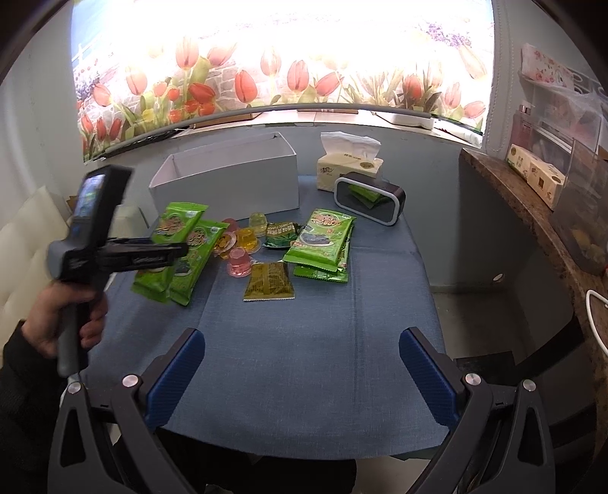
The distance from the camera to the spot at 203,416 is 210 mm.
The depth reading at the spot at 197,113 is 538 mm.
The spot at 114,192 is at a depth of 157 mm.
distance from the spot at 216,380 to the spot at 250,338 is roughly 71 mm
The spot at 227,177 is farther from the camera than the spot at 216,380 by 150 mm.
